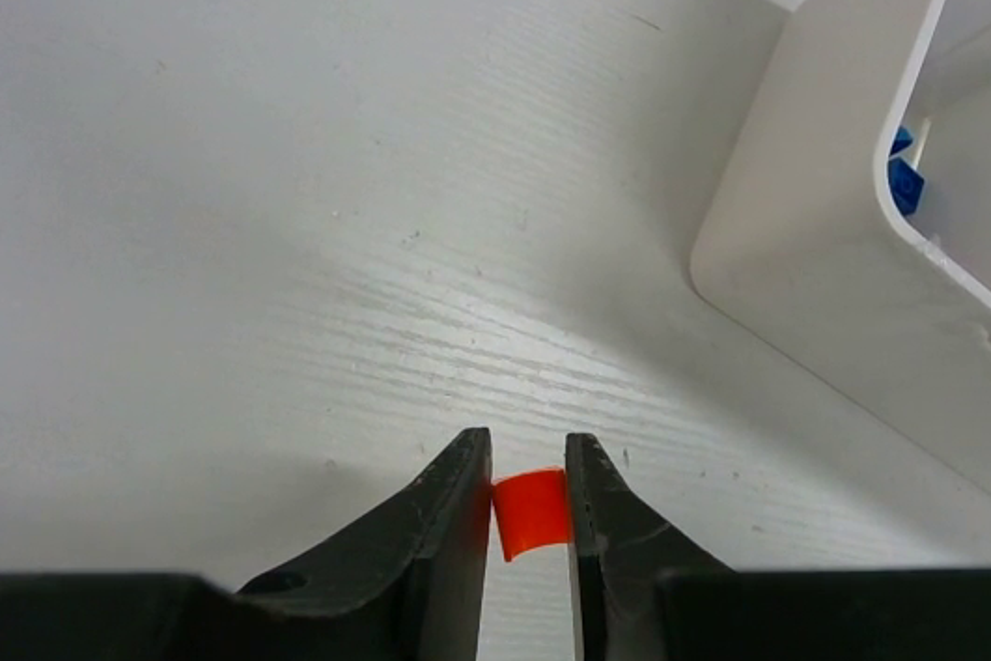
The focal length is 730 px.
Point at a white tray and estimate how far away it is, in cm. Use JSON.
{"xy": [816, 273], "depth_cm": 19.4}
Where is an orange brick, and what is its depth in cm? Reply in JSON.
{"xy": [530, 518], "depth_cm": 15.0}
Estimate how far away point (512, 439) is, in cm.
21.4
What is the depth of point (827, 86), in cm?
20.3
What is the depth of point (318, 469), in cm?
19.0
